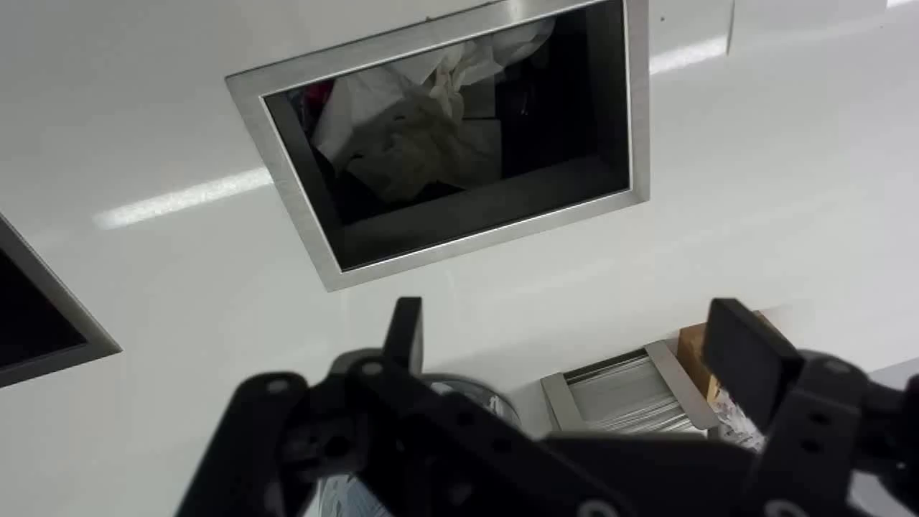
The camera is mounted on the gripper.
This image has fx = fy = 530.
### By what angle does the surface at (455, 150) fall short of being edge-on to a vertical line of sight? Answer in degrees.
approx. 57 degrees

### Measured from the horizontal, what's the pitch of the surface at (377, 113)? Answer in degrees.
approx. 28 degrees

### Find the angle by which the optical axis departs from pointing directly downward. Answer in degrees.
approx. 37 degrees

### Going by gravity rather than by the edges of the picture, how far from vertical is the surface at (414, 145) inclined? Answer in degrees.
approx. 69 degrees

